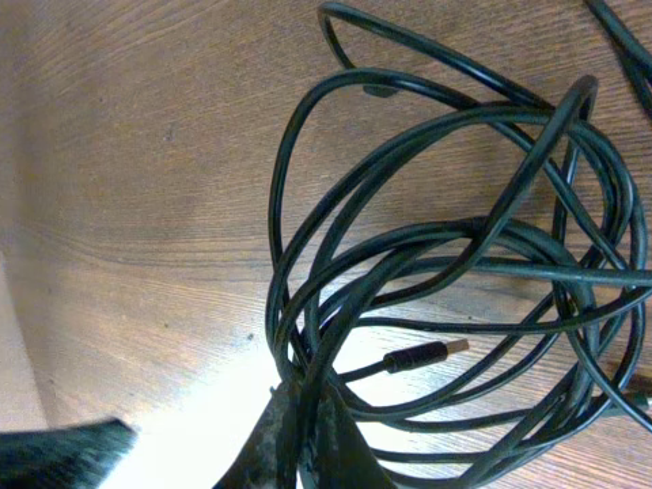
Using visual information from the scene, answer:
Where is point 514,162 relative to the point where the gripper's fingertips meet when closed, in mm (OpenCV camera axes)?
(76, -66, 78)

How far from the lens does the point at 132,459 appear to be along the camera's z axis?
51.2 centimetres

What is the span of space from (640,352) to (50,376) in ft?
2.431

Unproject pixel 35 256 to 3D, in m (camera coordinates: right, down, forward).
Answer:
(-0.383, 0.015, 0.566)

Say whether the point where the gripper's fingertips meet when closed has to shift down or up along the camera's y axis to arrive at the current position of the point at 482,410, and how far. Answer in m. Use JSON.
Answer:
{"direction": "down", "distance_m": 0.042}

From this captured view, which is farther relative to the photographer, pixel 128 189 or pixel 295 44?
pixel 128 189

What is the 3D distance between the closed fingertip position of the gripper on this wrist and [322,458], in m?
0.032

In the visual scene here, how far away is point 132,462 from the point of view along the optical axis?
1.688 ft

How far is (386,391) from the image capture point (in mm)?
240

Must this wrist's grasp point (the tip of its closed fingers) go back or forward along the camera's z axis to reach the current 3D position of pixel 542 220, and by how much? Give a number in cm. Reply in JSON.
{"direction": "forward", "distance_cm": 7.6}

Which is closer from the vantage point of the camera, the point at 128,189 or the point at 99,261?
the point at 128,189

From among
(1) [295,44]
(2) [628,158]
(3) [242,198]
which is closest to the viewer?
(2) [628,158]

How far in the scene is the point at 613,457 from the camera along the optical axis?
0.572ft

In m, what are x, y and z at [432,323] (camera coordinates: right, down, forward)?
(0.046, 0.035, 0.193)

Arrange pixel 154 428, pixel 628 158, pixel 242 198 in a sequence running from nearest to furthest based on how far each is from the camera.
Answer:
pixel 628 158, pixel 242 198, pixel 154 428

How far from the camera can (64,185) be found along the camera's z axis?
17.91 inches

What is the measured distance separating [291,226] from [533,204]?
131mm

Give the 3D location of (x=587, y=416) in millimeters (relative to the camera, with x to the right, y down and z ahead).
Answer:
(90, 59, 153)

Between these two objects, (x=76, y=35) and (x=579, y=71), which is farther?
(x=76, y=35)

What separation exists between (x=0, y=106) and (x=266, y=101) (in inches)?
18.25

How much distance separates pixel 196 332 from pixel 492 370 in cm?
23.5

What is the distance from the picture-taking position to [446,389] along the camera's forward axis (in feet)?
0.578

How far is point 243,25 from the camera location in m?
0.245

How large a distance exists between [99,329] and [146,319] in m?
0.120

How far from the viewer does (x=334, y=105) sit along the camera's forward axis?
8.60 inches

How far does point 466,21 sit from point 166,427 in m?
0.427

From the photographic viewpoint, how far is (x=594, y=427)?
0.577 ft
